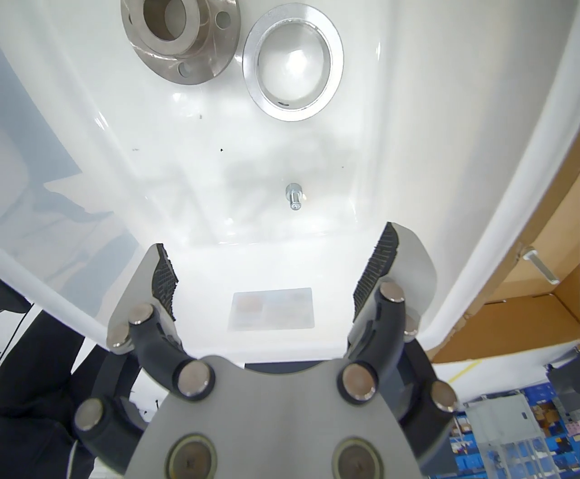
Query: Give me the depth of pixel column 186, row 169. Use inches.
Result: 6.1
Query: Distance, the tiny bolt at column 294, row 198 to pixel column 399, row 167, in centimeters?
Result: 7.8
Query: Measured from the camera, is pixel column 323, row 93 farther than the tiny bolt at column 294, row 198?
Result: No
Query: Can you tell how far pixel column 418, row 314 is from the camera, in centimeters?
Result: 8.1
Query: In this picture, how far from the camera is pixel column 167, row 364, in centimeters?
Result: 6.4
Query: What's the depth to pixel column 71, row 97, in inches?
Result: 4.9
